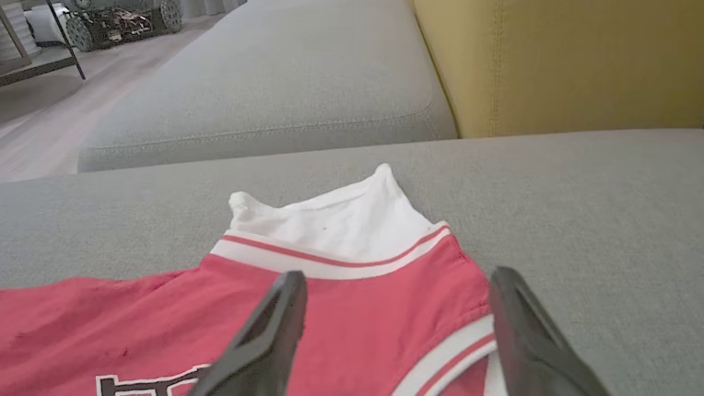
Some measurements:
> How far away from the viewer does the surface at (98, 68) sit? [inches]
103.1 inches
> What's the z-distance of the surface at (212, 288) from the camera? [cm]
26.8 centimeters
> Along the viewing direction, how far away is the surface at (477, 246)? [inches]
11.4 inches
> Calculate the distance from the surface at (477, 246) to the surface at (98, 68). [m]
2.828 meters
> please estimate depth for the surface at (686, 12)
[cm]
48.9 centimeters
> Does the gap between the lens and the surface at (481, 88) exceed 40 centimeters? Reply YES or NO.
YES
